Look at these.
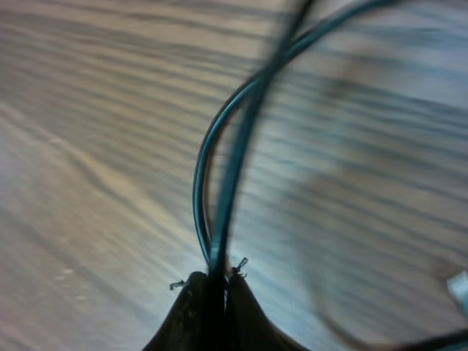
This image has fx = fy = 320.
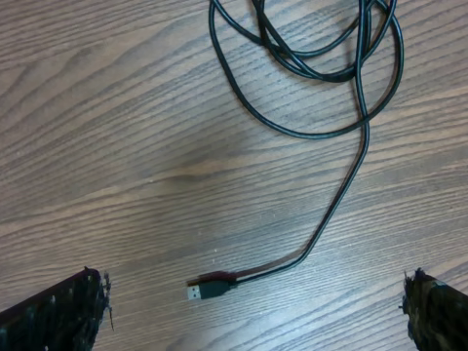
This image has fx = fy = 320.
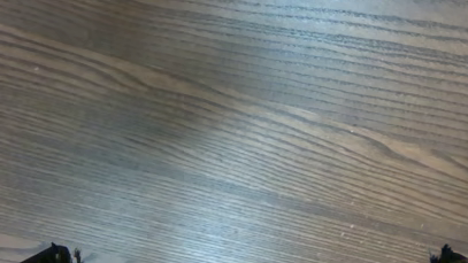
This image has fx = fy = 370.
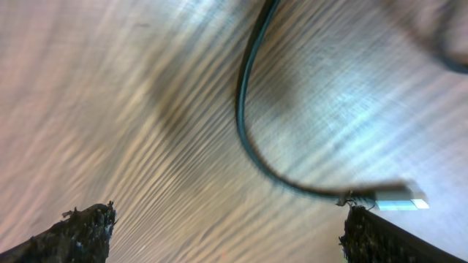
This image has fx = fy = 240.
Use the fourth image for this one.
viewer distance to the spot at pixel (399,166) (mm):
141
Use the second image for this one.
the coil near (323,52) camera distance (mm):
265
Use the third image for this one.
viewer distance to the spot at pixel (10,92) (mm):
269
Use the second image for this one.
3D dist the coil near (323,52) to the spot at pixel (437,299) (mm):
233
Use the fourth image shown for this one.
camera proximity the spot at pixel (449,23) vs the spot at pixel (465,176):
spot at pixel (449,23)
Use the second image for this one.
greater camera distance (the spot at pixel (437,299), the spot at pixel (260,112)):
spot at pixel (260,112)
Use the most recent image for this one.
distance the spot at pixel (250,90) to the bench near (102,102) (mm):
84
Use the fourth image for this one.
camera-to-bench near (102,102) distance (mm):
134
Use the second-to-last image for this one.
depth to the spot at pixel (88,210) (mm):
300
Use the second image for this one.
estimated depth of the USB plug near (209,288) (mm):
303
